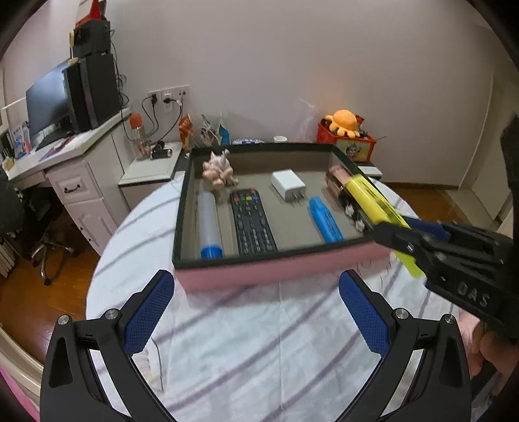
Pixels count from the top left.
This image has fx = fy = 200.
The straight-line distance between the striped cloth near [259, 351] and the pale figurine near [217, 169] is 25.0 cm.
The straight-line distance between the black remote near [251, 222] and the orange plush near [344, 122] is 99.0 cm.
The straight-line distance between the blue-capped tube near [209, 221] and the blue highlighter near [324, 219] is 15.5 cm.
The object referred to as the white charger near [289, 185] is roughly 6.2 cm long.
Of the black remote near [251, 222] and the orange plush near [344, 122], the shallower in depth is the black remote.
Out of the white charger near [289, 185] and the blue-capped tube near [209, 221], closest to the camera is the blue-capped tube.
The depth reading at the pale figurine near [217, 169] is 29.6 cm.
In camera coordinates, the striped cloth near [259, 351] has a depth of 15.9 cm.
